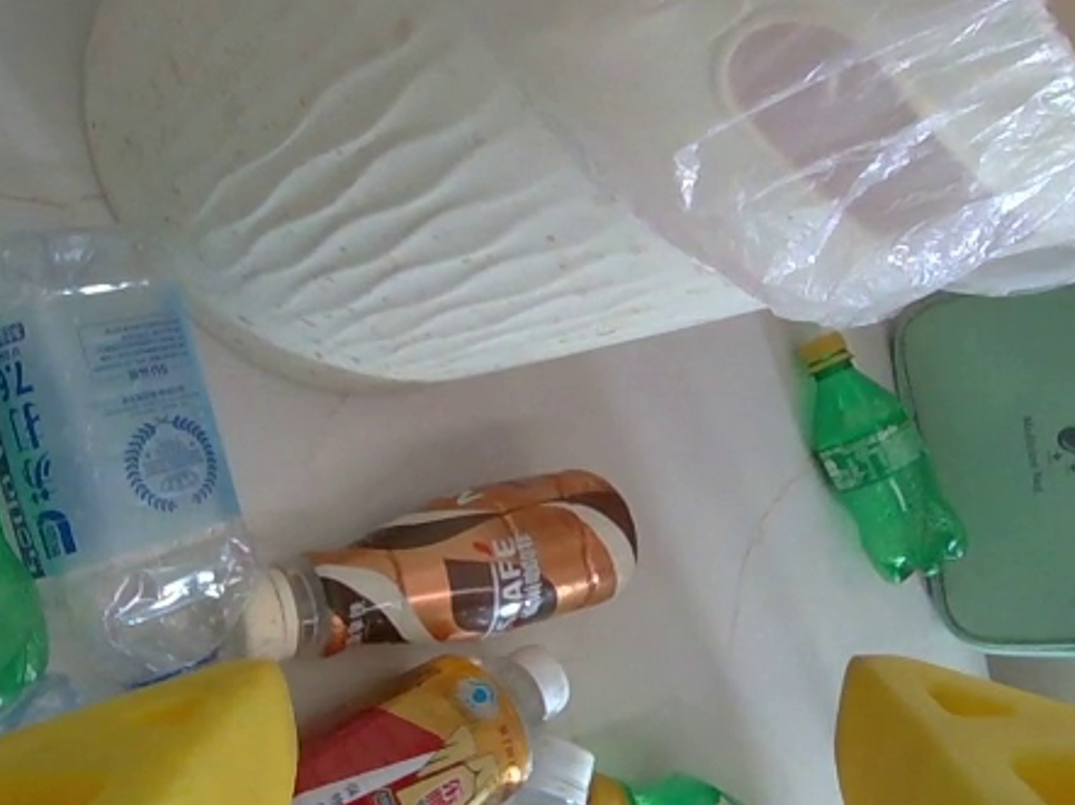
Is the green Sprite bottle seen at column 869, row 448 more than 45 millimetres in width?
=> Yes
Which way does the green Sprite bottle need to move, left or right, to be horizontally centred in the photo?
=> Left
